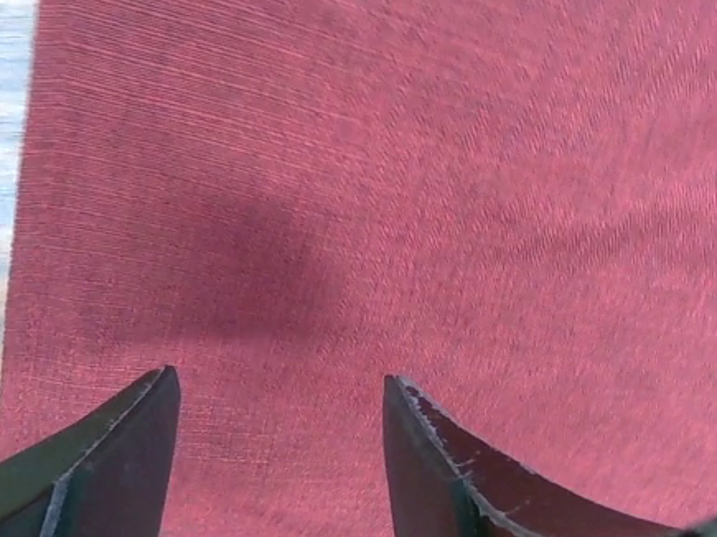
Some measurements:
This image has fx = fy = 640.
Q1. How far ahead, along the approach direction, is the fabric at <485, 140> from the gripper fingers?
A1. Approx. 6.9 centimeters

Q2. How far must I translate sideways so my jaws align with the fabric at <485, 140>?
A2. Right: 5.7 centimeters

